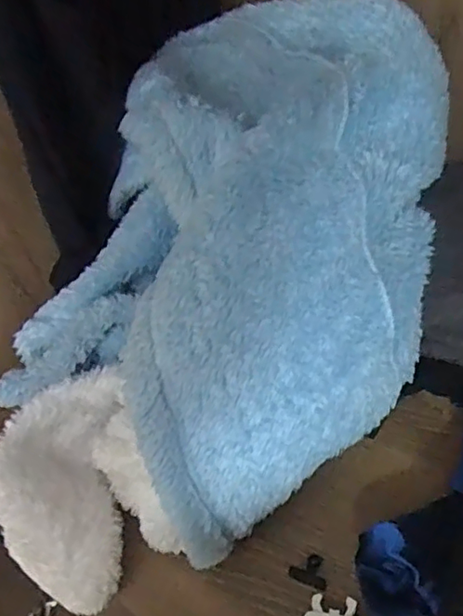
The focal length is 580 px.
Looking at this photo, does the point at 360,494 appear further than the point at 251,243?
Yes

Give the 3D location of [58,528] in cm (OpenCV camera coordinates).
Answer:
(-12.5, 15.9, 42.3)

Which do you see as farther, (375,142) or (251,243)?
(375,142)

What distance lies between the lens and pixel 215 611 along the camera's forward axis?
0.42 m

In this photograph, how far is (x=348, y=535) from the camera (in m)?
0.45

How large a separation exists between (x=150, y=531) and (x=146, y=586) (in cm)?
5.8

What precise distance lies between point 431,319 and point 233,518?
21.4 centimetres

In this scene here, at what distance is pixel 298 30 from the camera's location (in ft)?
1.59

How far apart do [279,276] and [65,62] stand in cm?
24.6

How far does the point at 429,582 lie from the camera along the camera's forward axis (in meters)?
0.40

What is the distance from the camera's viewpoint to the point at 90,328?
477mm

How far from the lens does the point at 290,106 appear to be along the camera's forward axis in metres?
0.40

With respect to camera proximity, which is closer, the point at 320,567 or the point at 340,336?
the point at 340,336

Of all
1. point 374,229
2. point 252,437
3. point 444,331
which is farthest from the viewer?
point 444,331

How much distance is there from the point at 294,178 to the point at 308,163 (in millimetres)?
19

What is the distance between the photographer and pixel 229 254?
1.190 feet

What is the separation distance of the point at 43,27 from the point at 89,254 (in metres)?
0.19

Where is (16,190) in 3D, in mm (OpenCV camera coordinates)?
(-202, -110, 561)

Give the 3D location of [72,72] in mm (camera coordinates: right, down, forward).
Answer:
(-122, -181, 459)

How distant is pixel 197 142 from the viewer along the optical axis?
41.8 centimetres

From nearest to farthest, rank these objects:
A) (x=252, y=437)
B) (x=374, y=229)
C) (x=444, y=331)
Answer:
1. (x=252, y=437)
2. (x=374, y=229)
3. (x=444, y=331)

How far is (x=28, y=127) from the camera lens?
1.531ft

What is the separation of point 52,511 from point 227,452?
0.16m
